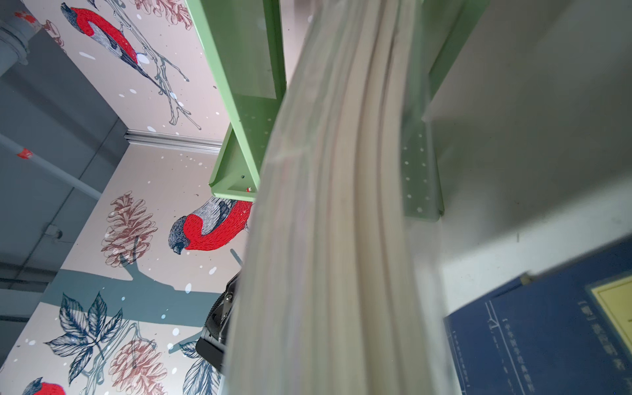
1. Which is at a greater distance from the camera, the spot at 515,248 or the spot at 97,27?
The spot at 97,27.
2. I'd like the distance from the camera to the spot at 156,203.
Around 75.9 cm.
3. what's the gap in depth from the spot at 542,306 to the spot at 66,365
Around 39.9 cm.
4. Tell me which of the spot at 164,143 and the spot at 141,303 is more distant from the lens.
The spot at 164,143.
